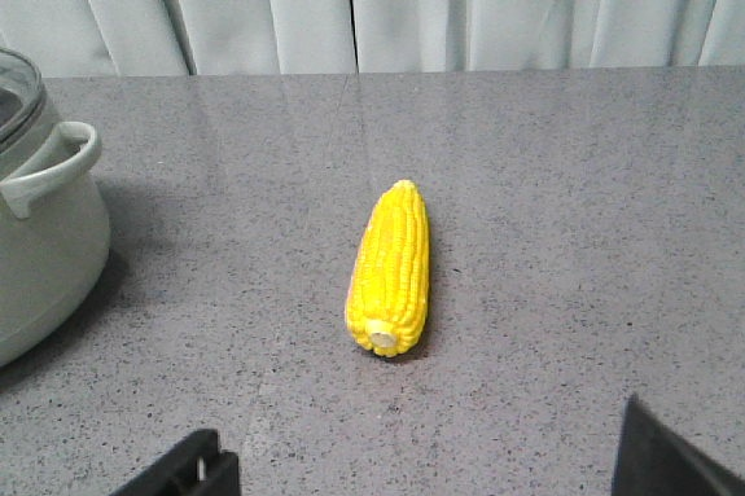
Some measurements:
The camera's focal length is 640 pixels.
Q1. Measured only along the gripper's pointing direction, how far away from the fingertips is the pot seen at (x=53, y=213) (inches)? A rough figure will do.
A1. 11 in more.

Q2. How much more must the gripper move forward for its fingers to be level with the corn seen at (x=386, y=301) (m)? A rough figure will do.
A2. 0.26 m forward.

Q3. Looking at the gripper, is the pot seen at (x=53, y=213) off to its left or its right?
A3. It's left for the pot seen at (x=53, y=213).

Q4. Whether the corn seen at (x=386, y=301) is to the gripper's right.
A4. No

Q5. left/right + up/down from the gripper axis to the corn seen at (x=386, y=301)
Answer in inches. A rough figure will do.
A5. Move 1 in left and 3 in down.

